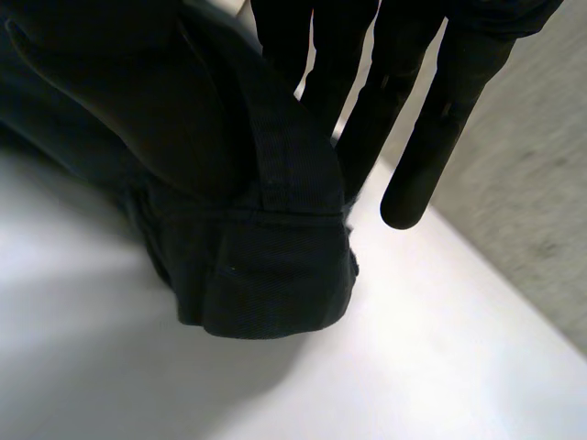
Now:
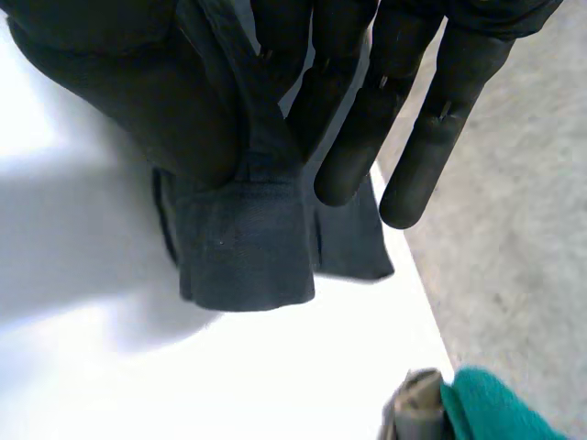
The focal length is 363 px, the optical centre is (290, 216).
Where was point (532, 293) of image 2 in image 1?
out of view
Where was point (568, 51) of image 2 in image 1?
out of view
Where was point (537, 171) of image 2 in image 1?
out of view
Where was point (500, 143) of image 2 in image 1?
out of view
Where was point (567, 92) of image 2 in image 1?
out of view
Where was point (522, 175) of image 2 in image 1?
out of view
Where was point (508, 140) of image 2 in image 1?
out of view
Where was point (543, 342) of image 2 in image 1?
out of view
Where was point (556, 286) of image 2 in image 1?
out of view
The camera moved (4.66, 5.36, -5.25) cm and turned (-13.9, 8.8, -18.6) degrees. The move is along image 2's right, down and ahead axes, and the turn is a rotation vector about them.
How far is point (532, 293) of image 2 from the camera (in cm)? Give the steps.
Same point in image 1: out of view, so can't triangulate
Estimated depth ≈ 52.0 cm
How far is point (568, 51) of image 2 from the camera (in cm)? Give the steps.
Same point in image 1: out of view, so can't triangulate
Estimated depth ≈ 48.3 cm
